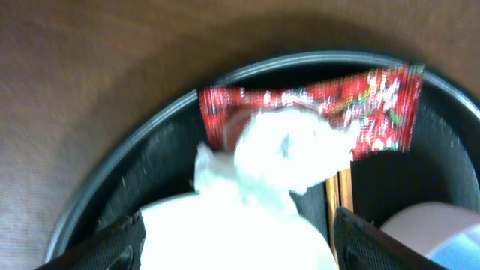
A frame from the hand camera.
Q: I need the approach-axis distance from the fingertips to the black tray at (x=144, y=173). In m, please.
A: 0.056 m
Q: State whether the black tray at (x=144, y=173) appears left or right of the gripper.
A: left
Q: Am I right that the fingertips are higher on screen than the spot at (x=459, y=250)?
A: yes
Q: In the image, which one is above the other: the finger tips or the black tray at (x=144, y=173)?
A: the black tray at (x=144, y=173)
